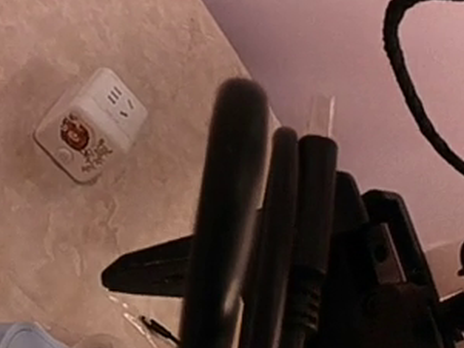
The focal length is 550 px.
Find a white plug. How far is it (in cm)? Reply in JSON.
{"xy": [91, 127], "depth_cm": 36.8}
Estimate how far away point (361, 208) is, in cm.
17.5
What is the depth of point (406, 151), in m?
0.781
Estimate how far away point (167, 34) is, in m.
0.594
